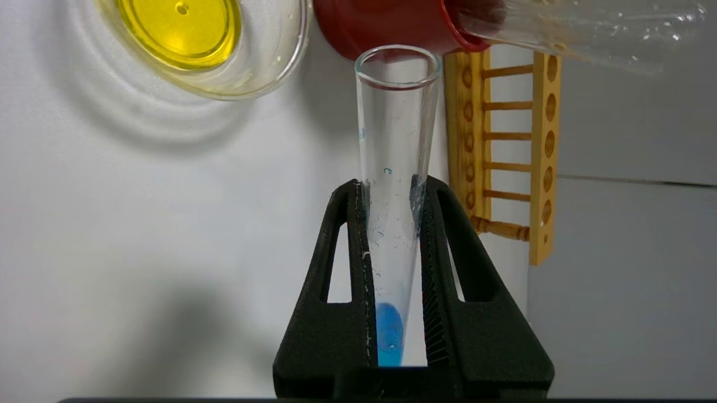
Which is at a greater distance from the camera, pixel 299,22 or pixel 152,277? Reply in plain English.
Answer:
Looking at pixel 299,22 and pixel 152,277, the one further back is pixel 299,22.
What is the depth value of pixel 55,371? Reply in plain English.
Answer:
In this image, the depth of pixel 55,371 is roughly 15.0 cm.
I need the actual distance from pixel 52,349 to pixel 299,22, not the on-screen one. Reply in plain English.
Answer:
Pixel 52,349 and pixel 299,22 sit about 20.0 cm from each other.
